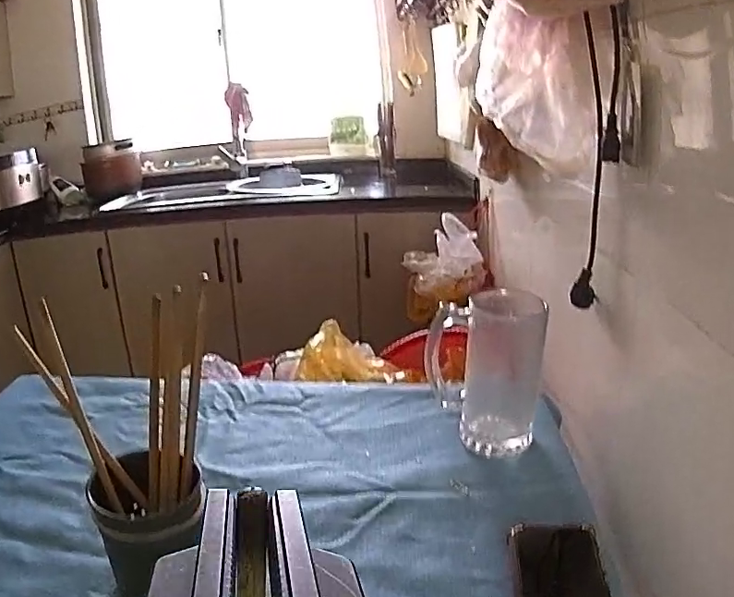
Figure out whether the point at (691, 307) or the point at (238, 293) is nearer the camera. Going with the point at (691, 307).
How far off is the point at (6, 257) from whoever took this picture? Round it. Estimated at 1.5 metres.
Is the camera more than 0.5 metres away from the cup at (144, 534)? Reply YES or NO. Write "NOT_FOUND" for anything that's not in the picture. NO
